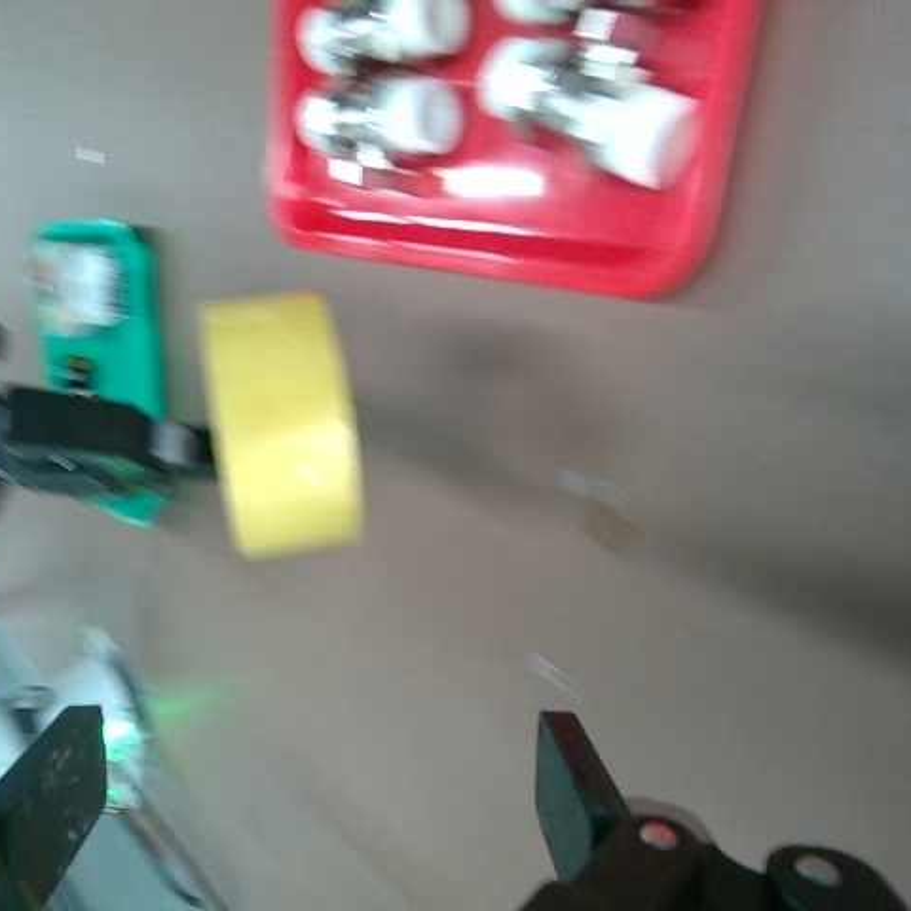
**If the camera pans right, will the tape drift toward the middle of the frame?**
no

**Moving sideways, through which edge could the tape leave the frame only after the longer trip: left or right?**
right

